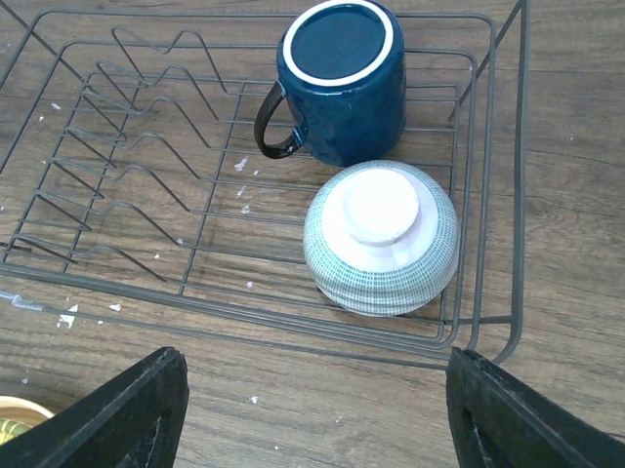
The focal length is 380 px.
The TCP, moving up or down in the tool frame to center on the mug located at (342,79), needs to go 0.059 m up.
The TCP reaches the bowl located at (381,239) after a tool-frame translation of 0.037 m to the right, 0.024 m down and 0.125 m forward.
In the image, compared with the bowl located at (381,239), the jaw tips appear lower.
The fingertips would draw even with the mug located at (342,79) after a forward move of 0.176 m.
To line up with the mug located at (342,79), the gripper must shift right.
